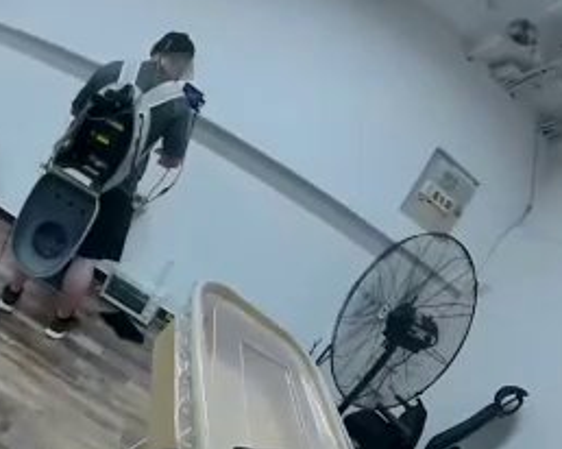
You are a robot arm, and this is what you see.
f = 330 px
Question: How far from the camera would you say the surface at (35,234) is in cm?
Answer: Approx. 129cm

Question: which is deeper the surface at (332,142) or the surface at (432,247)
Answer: The surface at (332,142)

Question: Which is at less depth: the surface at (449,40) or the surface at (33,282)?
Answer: The surface at (33,282)

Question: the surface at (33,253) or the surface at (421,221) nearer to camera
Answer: The surface at (33,253)

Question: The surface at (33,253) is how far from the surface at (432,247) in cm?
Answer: Approx. 179cm

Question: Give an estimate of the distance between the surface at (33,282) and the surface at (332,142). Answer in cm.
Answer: Approx. 249cm

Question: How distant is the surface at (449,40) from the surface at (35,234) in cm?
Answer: Approx. 352cm

